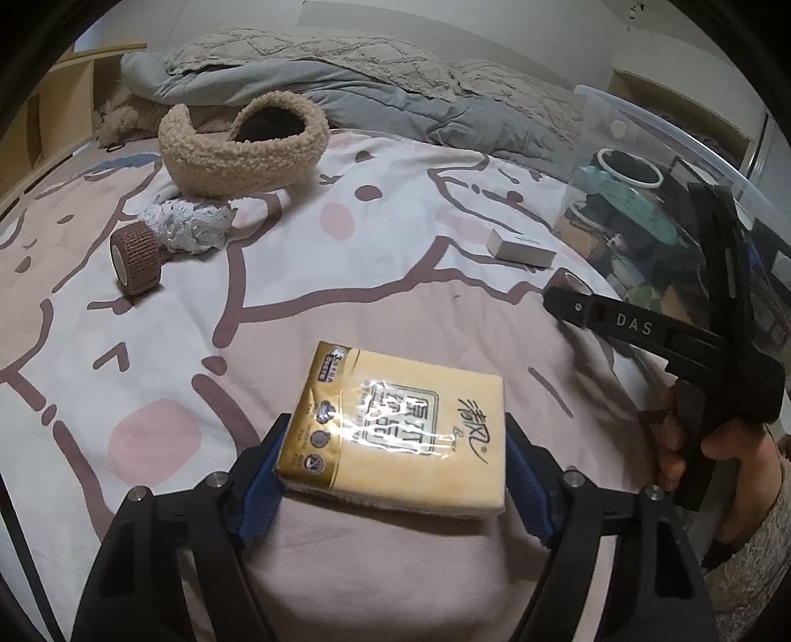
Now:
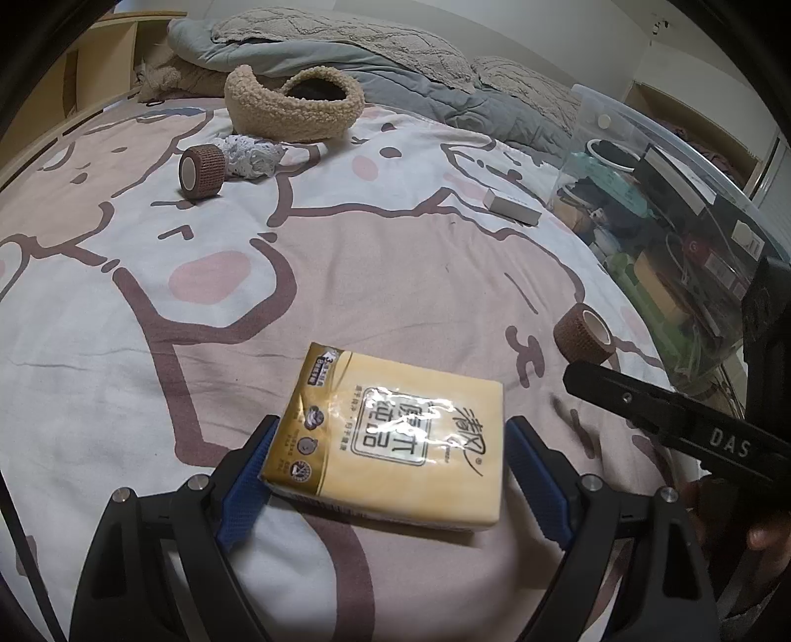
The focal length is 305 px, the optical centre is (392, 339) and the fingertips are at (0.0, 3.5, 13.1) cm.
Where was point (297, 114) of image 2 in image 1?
[240, 164]
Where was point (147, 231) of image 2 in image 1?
[82, 355]
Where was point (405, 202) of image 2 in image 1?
[392, 270]
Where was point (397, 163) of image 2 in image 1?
[378, 207]
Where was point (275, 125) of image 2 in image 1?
[215, 183]
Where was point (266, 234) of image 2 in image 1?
[212, 359]
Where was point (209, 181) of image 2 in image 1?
[143, 274]
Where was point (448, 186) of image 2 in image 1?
[444, 233]
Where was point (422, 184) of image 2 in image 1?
[413, 237]
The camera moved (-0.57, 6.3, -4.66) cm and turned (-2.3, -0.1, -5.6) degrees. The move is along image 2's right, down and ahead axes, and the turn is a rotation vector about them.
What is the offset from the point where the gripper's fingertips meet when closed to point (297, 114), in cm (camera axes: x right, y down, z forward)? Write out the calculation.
In image 1: (240, 164)
Lens distortion: large, but it mostly cancels out here
With the camera's turn undone = (240, 164) rotated by (2.3, 0.1, 5.6) degrees = (256, 133)
Parallax in x = 256 - 297 = -41 px
Pixels from centre = 256 - 392 = -136 px
Depth = (focal length * move right - pixels from centre * move ahead) / parallax = (305 * (-0.57) - (-136) * (-4.66)) / (-41) = (-173.85 - 633.76) / (-41) = -807.61 / (-41) = 19.7 cm
Right of the camera ~ -8.1 cm
Down from the camera ~ -19.1 cm
Offset = (right, down, depth) - fingertips = (-8.1, -19.1, 19.7) - (0.0, 3.5, 13.1) = (-8.1, -22.6, 6.6) cm
Is that point where the fingertips would close? no
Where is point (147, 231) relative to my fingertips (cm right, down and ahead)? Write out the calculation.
In image 1: (82, 355)
Lens distortion: too large to triangulate
Estimated depth ~ 15.1 cm
Right of the camera ~ -17.2 cm
Down from the camera ~ -7.5 cm
Offset = (right, down, depth) - fingertips = (-17.2, -7.5, 15.1) - (0.0, 3.5, 13.1) = (-17.2, -11.0, 2.0) cm
Is that point where the fingertips would close? no
